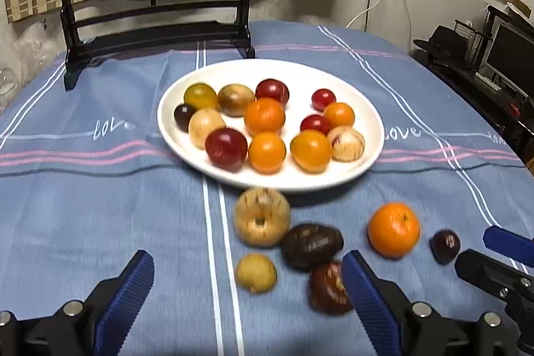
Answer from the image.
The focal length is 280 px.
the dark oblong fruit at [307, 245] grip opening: 4.3 centimeters
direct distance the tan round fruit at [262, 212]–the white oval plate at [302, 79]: 25.7 centimeters
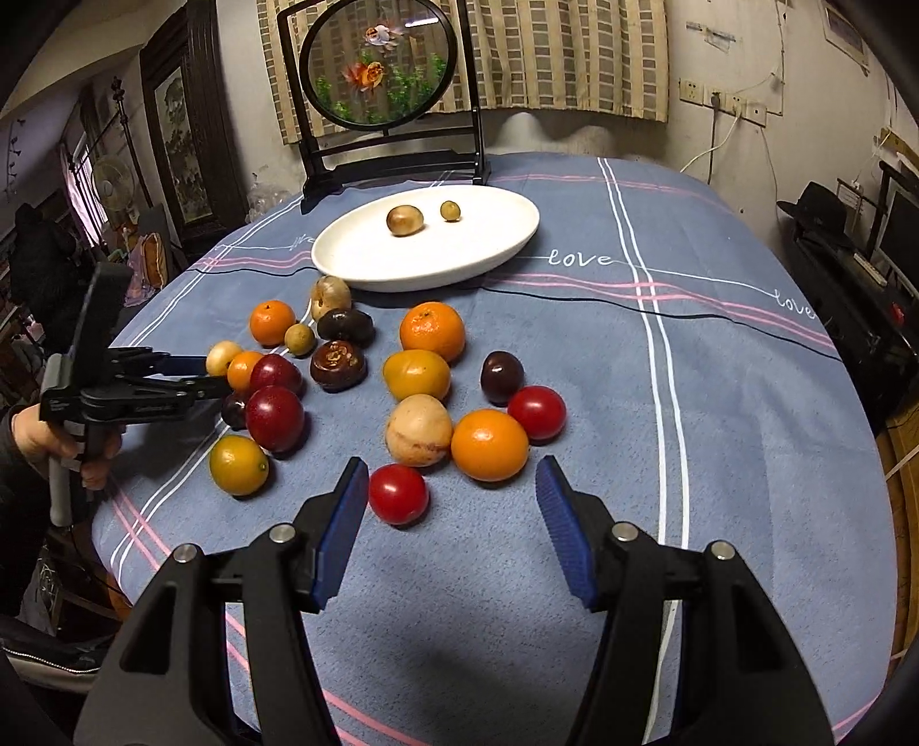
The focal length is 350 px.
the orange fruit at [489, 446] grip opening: 3.8 centimeters
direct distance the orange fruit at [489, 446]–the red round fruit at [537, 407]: 3.7 centimeters
